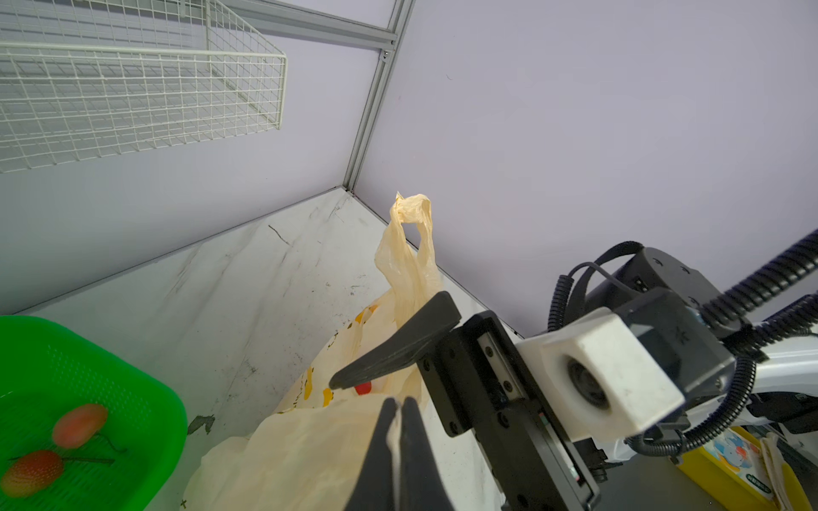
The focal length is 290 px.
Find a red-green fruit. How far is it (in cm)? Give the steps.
Position in the image: (81, 423)
Endpoints: (68, 412), (90, 437)
Size in the image = √((90 - 68)² + (437 - 412)²) = 33 px
True size ≈ 3.6 cm
Depth = focal length × true size / size in the image = 290 × 3.6 / 33 = 31.6 cm
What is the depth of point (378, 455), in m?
0.069
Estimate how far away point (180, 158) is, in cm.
46.6
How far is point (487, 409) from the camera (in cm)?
16.1
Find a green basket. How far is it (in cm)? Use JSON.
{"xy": [75, 378], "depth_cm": 33.5}
